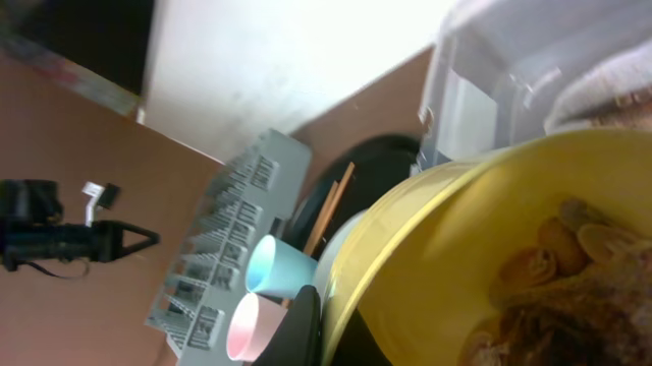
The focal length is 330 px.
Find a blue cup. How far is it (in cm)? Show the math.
Location: (281, 268)
Endpoints: (272, 295), (289, 245)
Size in pixels = sqrt((289 - 272)^2 + (295 - 245)^2) = 53 px
Actual size: about 6.6 cm
Distance = focal length * actual size / size in pixels = 330 * 6.6 / 53 = 41.1 cm
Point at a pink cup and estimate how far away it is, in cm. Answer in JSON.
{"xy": [259, 314], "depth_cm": 37.6}
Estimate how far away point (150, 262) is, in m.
1.079
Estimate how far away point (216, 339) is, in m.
0.532
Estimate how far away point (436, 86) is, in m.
0.261
